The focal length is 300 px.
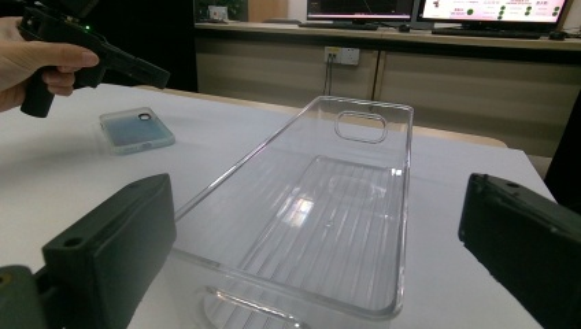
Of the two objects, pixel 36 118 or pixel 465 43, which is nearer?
pixel 36 118

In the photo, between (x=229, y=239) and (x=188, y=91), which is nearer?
(x=229, y=239)

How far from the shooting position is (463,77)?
4.467 ft

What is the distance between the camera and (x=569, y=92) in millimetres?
1260

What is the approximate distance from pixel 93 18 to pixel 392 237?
4.018 feet

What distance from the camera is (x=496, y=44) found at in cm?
100.8

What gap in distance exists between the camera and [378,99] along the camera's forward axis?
152.9 cm

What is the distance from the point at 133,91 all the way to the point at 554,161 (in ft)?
4.399

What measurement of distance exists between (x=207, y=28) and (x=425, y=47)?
3.423 ft

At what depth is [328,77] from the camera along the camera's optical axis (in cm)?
155.2

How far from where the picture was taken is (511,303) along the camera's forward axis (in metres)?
0.184

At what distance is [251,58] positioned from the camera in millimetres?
1634

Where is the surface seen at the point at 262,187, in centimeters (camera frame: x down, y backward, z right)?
(1.7, -22.0, -2.0)

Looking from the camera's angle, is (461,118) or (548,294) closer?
(548,294)

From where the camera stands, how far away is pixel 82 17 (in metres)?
0.315

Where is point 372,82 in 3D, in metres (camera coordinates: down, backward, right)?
(-0.410, -1.505, 0.415)

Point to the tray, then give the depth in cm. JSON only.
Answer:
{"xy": [321, 206], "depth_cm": 27.1}
